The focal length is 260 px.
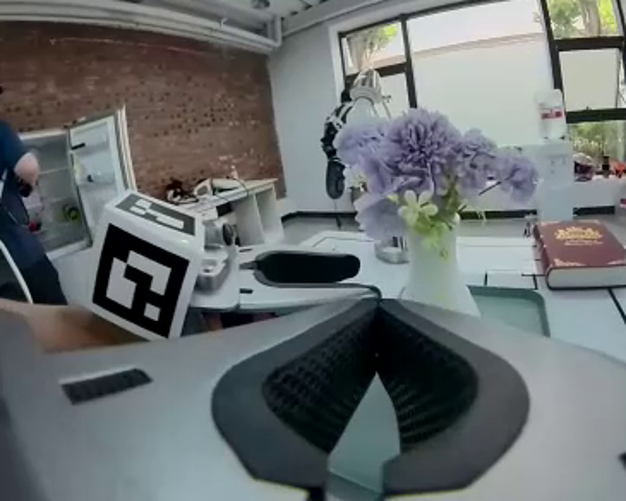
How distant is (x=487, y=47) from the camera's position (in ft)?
5.855

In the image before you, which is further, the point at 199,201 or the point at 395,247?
the point at 199,201

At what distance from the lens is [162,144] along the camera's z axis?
2.532 m

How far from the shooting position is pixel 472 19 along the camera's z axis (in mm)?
1727

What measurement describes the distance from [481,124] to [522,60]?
2.885 feet

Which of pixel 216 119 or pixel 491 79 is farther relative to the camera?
pixel 216 119

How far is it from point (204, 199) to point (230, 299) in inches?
97.31

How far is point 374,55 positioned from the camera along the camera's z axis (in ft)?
8.442

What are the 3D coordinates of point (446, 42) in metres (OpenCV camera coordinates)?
(1.416, -2.318, 2.018)

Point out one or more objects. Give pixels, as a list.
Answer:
- flowers (422, 158)

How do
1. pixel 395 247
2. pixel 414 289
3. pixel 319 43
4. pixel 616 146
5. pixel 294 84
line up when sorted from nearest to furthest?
pixel 414 289, pixel 395 247, pixel 616 146, pixel 319 43, pixel 294 84

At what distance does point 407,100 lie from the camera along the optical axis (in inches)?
102.17

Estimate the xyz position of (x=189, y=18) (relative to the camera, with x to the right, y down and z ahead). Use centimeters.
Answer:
(-144.7, -220.0, 197.6)

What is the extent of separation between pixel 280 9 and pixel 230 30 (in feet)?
2.471

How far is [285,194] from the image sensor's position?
404.8cm

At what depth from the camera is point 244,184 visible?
9.331 ft

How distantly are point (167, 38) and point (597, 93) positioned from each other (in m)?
4.806

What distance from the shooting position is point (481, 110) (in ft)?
7.115
